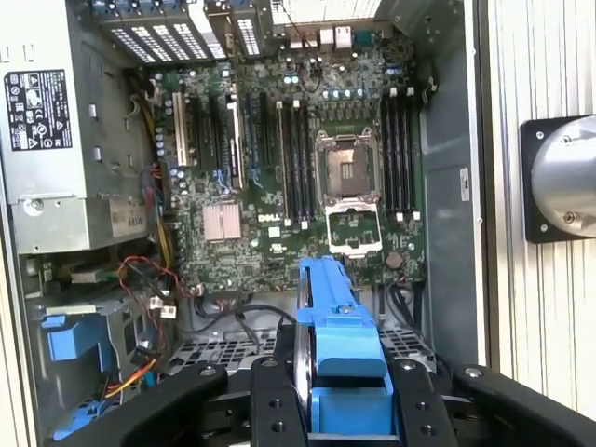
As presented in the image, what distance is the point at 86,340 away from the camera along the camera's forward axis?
1.128 feet

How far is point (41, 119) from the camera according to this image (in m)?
0.303

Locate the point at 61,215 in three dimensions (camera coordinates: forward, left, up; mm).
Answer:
(310, 200, 11)

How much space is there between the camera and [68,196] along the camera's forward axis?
1.010ft

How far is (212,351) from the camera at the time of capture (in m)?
0.449

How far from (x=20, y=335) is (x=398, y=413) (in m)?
0.348

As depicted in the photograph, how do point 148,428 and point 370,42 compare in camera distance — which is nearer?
point 148,428

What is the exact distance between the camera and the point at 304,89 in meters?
0.444

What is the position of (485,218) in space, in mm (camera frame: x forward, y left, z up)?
(316, -162, 9)

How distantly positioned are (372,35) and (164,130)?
275 millimetres

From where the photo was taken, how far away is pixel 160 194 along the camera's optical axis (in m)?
0.431

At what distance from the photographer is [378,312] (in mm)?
485

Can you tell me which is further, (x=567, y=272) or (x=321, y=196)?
(x=567, y=272)

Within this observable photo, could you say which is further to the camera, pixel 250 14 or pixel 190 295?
pixel 190 295

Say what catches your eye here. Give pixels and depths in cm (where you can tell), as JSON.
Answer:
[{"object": "blue carrier rail", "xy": [335, 326], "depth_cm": 11.1}, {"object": "loose cables", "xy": [143, 279]}, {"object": "motherboard", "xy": [299, 177], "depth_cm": 45.1}]

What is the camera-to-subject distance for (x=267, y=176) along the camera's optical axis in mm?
452

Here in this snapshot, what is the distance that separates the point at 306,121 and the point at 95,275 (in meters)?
0.291

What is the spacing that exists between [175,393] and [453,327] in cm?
35.7
